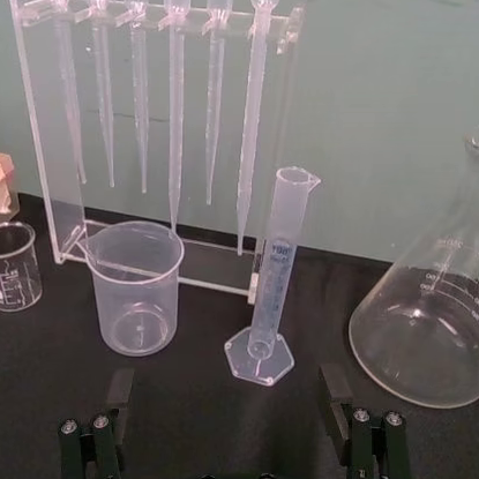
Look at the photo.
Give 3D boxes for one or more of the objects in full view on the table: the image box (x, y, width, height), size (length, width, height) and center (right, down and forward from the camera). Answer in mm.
- clear plastic beaker: [83, 222, 101, 135]; [54, 48, 65]; [-63, 33, 277] mm

